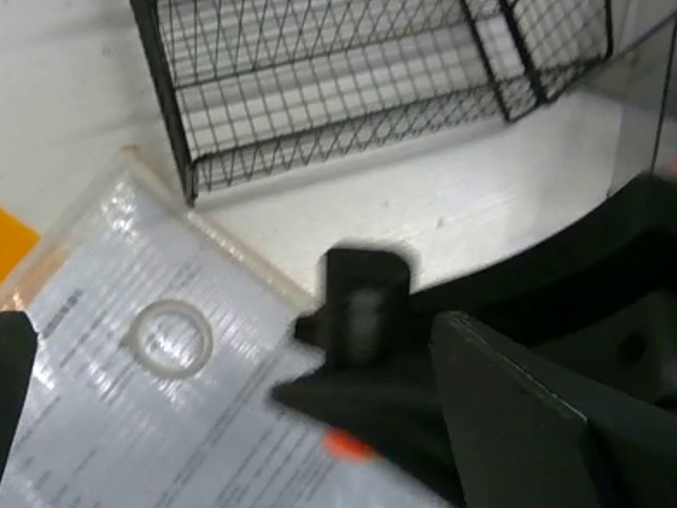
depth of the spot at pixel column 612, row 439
8.1 cm

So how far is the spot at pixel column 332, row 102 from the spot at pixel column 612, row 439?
42.7 cm

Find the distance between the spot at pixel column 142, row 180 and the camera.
44.4 cm

